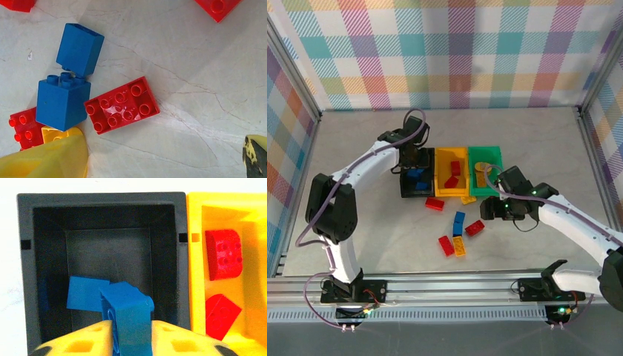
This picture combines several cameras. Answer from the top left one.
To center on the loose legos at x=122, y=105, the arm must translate left.
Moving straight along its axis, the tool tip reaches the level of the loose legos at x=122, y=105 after 74 mm.
